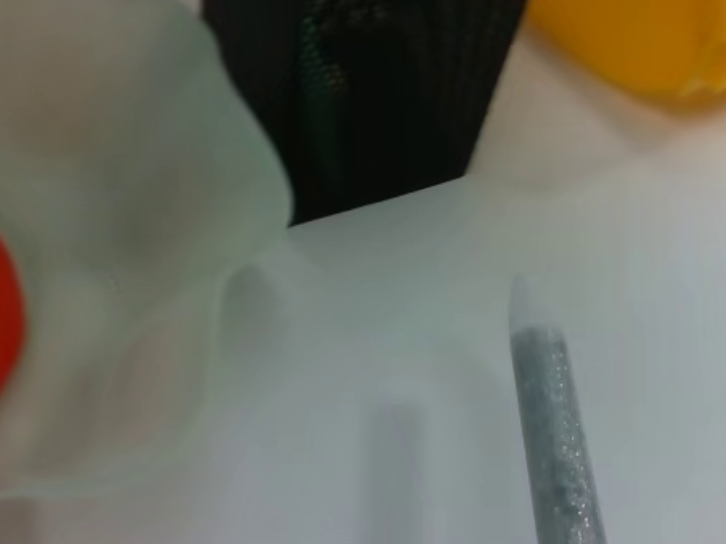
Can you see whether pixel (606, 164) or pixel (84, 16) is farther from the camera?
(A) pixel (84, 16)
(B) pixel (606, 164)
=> B
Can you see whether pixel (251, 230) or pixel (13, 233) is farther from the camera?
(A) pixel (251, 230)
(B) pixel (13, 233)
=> B
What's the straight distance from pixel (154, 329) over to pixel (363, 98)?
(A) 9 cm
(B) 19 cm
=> A
